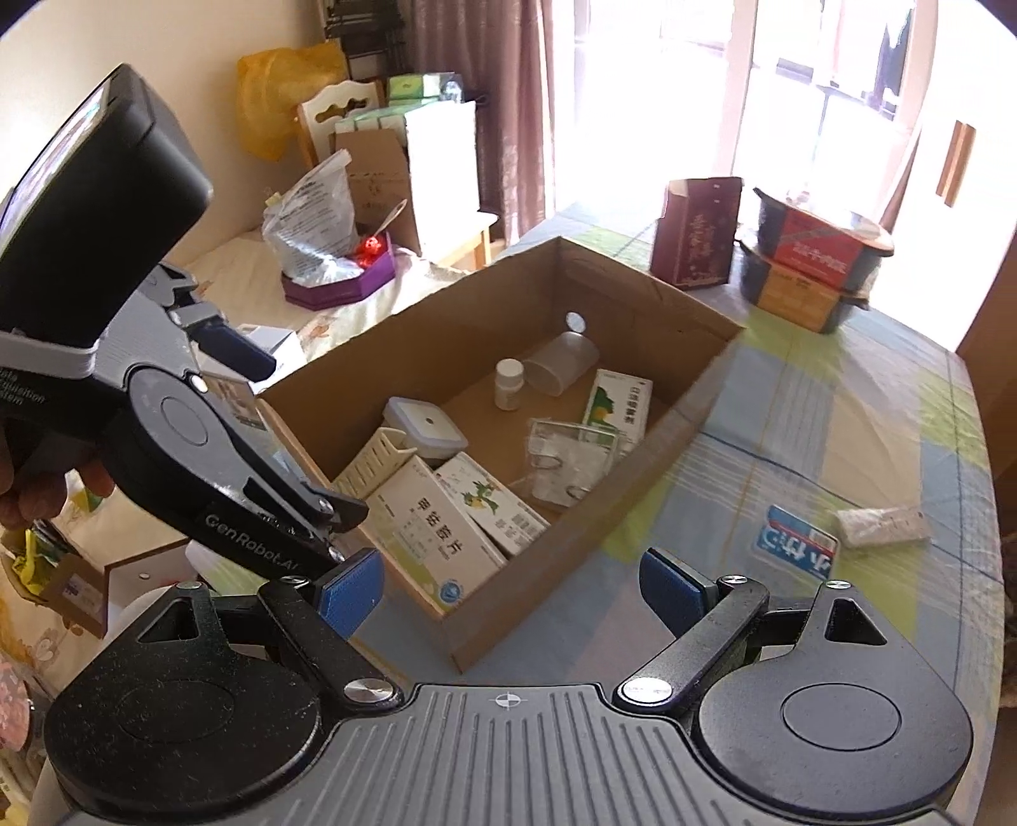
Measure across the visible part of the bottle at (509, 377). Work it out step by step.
Actual size ≈ 5.1 cm
Edges: (508, 410), (510, 358)
Size in the image = √((510 - 508)² + (410 - 358)²) = 52 px
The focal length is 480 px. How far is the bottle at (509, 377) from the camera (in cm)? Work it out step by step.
Distance = focal length × actual size / size in the image = 480 × 5.1 / 52 = 47.1 cm
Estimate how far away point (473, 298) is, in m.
0.412
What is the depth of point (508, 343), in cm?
49.1
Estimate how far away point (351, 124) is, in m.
1.022
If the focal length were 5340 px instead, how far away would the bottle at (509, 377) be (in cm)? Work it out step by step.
Distance = focal length × actual size / size in the image = 5340 × 5.1 / 52 = 523.7 cm
